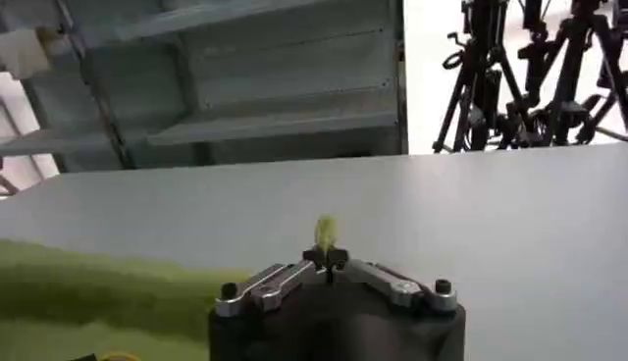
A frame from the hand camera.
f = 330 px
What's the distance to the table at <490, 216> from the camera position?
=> 34.2 centimeters
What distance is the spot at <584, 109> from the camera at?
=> 100.6 centimeters
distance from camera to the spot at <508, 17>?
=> 120.6 centimeters
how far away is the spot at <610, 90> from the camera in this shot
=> 107.5 centimeters
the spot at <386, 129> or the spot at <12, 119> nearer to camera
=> the spot at <386, 129>
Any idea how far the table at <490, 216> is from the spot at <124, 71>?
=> 128.3 centimeters
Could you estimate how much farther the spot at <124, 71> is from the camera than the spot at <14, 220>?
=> 62.9 centimeters
